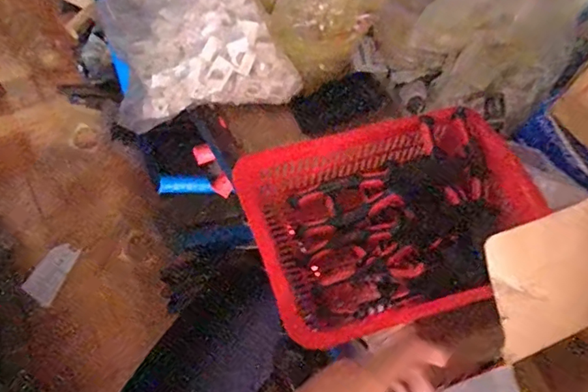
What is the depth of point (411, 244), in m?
0.468
